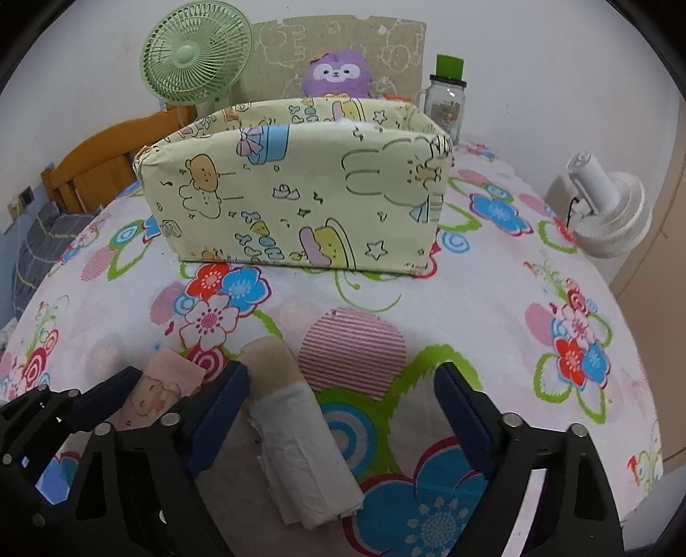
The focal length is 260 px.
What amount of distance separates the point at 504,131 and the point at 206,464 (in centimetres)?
77.2

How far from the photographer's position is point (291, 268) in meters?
0.184

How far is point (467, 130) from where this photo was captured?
1.642ft

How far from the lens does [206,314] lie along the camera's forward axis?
0.513 feet

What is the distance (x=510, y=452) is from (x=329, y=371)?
0.319ft

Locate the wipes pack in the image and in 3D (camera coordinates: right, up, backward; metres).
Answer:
[167, 386], at (-0.093, -0.050, -0.114)

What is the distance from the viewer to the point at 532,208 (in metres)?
0.268

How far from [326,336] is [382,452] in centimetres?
7.0

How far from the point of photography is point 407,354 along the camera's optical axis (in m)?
0.139

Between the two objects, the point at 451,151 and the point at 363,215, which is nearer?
the point at 451,151

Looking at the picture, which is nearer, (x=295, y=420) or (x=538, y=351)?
(x=295, y=420)

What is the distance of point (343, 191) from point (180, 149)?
0.098 meters

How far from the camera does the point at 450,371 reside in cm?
9.7

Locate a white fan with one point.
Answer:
[609,210]

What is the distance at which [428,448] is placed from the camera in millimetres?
104

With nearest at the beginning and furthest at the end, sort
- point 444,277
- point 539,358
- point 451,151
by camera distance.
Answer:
point 451,151, point 539,358, point 444,277

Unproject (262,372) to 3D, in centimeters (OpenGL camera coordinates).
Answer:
(-3.8, -3.7, -11.8)

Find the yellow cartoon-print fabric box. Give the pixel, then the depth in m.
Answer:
(300, 193), 0.135 m

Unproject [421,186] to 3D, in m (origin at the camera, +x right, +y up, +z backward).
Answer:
(0.042, 0.056, -0.125)

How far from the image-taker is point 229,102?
0.400 meters
